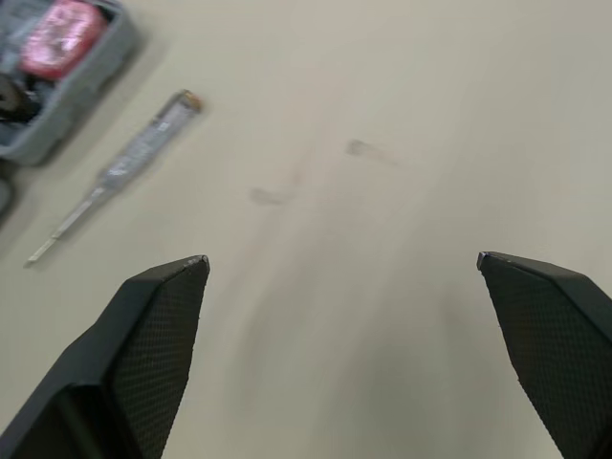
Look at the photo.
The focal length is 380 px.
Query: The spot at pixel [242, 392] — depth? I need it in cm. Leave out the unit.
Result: 13.8
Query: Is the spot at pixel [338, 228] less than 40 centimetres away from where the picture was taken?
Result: Yes.
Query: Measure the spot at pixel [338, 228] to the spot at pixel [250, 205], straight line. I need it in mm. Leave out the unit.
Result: 47
